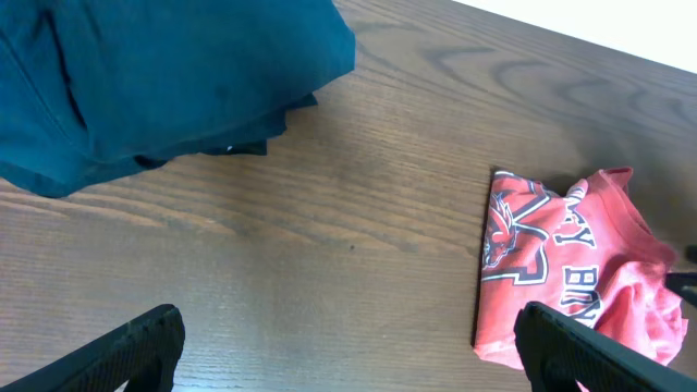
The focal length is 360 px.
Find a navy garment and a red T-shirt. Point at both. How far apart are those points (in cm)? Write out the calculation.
Navy garment: pixel (146, 81), depth ≈ 22.8 cm
Red T-shirt: pixel (574, 256), depth ≈ 36.7 cm
Gap across the image ≈ 39.1 cm
Depth gap = 36.7 - 22.8 = 13.9 cm
Total distance = √(gap across the image² + depth gap²) = √(39.1² + 13.9²) = 41.5 cm
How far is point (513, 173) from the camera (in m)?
0.435
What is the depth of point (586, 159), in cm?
47.6
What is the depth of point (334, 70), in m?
0.317
